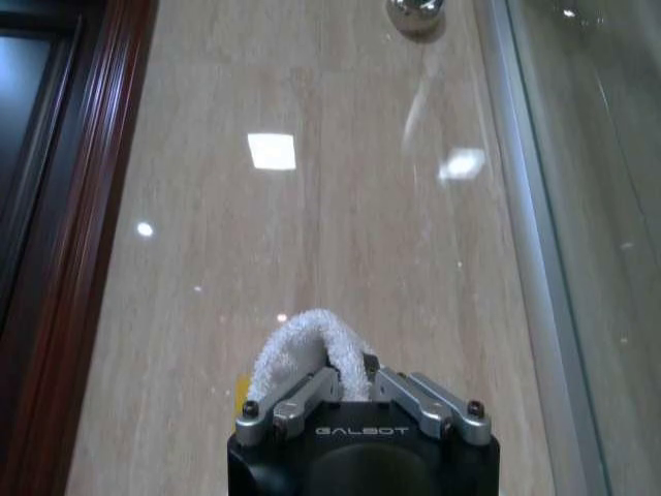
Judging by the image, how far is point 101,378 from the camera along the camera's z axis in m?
0.37

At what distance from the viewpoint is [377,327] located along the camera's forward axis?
410 millimetres

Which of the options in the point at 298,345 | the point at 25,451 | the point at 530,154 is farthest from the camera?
the point at 530,154

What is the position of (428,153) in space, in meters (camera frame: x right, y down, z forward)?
(0.135, -0.110, 0.489)

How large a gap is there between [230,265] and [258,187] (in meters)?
0.09

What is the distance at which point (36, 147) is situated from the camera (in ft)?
1.80

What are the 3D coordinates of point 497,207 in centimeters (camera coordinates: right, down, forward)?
(22.7, -5.0, 47.1)

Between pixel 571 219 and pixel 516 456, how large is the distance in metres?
0.23

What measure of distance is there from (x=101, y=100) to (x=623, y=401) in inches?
27.04

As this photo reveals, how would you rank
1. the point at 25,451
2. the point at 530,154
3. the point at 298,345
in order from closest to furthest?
the point at 298,345 → the point at 25,451 → the point at 530,154

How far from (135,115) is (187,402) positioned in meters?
0.31

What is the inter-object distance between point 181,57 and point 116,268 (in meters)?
0.26

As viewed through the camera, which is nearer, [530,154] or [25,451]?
[25,451]

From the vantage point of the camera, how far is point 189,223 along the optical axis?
1.420 feet

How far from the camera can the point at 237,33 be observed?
52.8 cm

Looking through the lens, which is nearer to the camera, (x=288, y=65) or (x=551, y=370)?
(x=551, y=370)

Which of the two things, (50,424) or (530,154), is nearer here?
(50,424)

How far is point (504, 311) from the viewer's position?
428 millimetres

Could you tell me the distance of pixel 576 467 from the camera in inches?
14.29

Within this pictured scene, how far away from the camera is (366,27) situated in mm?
549

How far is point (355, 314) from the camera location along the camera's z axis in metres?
0.41

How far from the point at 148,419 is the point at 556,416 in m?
0.46

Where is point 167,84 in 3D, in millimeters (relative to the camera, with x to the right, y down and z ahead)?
(-248, -188, 491)
